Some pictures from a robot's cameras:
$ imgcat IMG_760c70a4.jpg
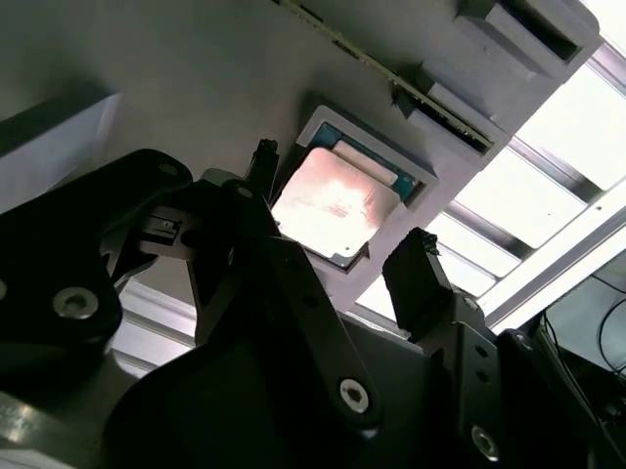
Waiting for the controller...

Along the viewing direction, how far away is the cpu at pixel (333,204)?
Approximately 16.0 cm.
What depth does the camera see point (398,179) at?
About 15.7 cm.
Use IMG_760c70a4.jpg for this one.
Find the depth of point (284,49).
14.1 cm, roughly.
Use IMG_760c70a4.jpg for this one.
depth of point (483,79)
I'd say 14.4 cm.
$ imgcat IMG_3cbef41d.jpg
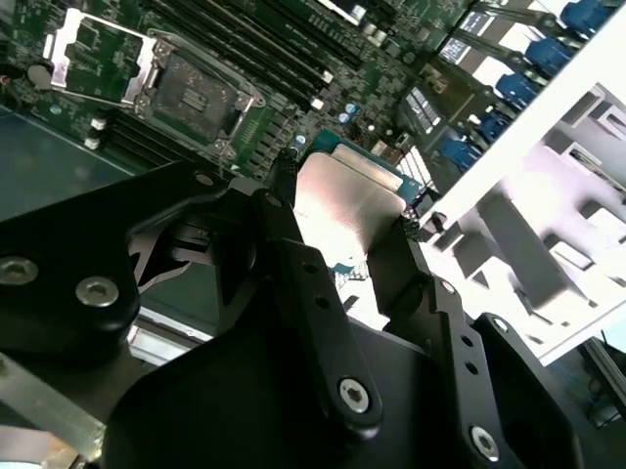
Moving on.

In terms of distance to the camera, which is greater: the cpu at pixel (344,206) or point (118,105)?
Point (118,105) is further away.
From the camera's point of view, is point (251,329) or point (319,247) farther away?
Point (319,247) is further away.
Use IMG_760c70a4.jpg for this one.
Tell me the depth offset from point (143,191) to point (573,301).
By about 105.7 cm.
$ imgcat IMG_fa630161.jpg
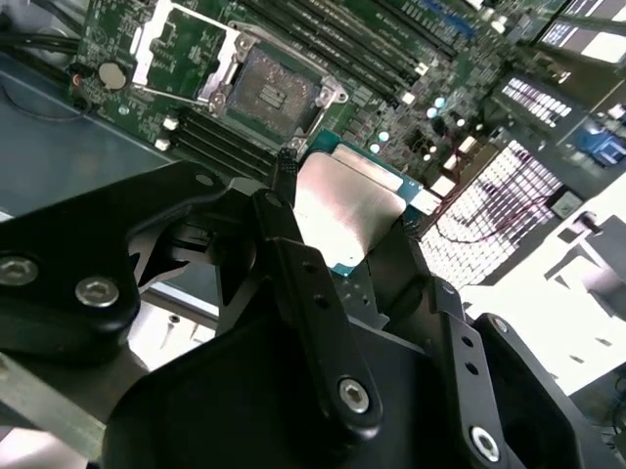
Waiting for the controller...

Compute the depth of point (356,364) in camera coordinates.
Close to 6.8 cm.
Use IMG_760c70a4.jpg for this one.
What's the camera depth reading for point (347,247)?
About 17.2 cm.
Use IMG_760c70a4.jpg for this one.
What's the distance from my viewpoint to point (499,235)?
Approximately 19.4 cm.
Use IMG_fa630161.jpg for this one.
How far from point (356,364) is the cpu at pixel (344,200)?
~8.7 cm
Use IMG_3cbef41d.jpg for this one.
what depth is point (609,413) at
Its depth is about 195.4 cm.
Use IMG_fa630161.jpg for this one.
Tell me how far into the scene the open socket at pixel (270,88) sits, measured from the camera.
Close to 30.1 cm.
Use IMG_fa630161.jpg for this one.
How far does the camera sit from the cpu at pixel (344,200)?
Approximately 14.7 cm.
